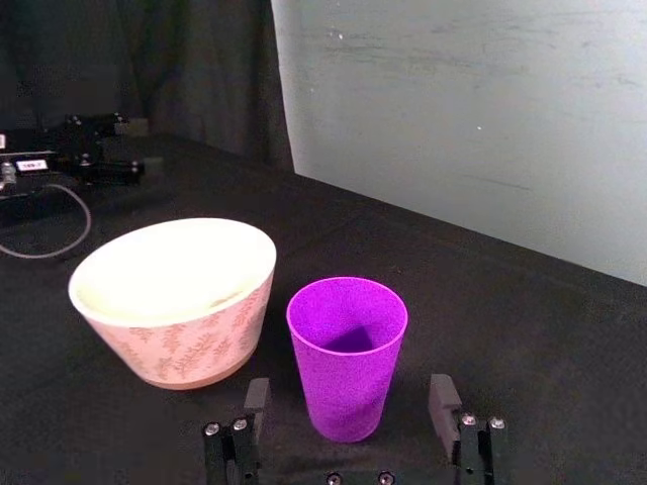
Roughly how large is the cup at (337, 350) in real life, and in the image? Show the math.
Actual span ≈ 9.6 cm
Edge pixels: (315, 429), (358, 278)
Span in the image = √((358 − 315)² + (429 − 278)²) = 157 px
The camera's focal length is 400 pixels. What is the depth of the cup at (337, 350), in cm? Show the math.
Distance from the camera = focal length × actual span / span in the image = 400 × 9.6 / 157 = 24.5 cm
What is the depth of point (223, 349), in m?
0.246
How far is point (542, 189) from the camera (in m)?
0.671
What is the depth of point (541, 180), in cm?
66.6
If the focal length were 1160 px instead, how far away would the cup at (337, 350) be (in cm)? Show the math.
Distance from the camera = focal length × actual span / span in the image = 1160 × 9.6 / 157 = 70.9 cm
